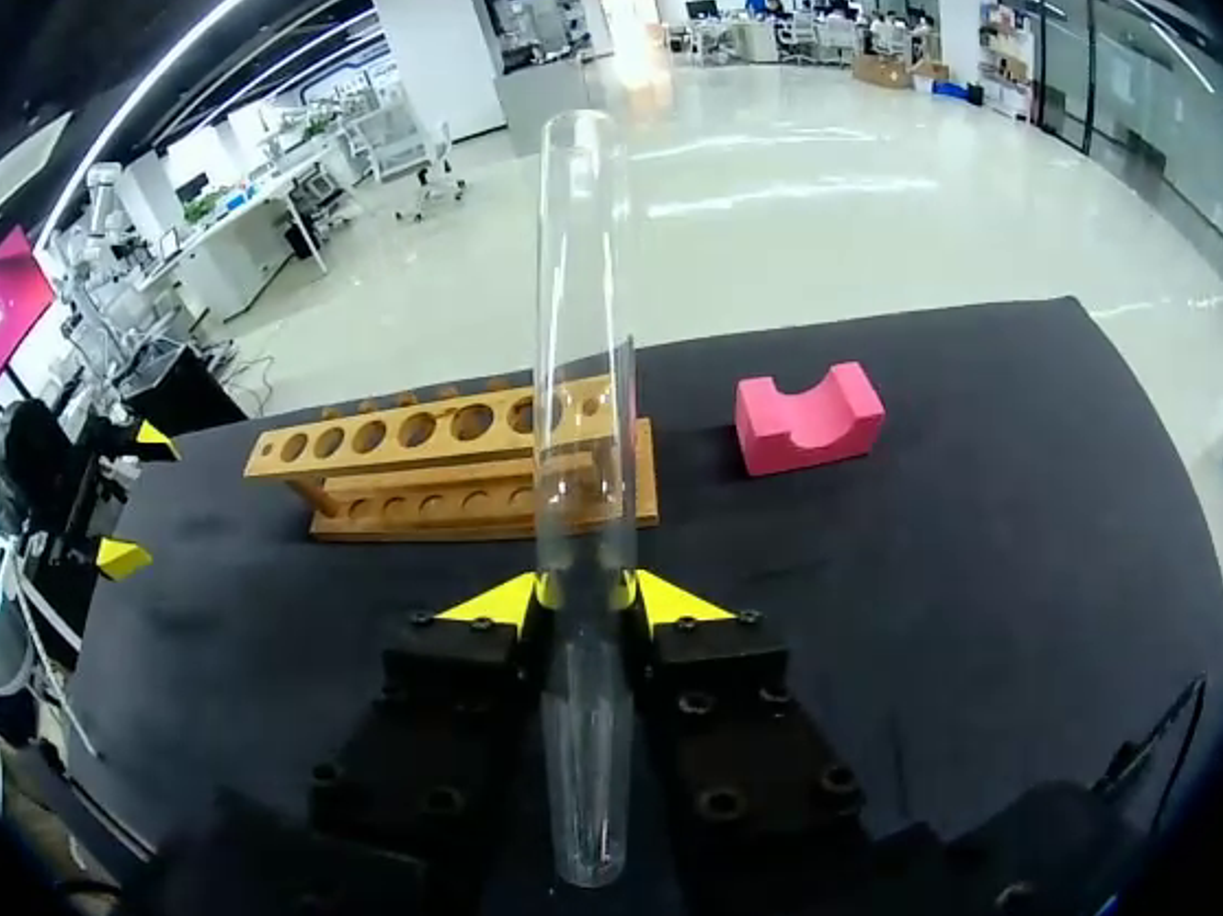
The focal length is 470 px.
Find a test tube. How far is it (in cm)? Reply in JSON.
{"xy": [586, 200], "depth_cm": 9.7}
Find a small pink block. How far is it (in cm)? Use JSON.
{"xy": [829, 424], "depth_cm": 23.8}
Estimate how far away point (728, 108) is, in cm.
333.9
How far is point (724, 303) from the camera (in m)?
1.658
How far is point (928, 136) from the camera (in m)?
2.608
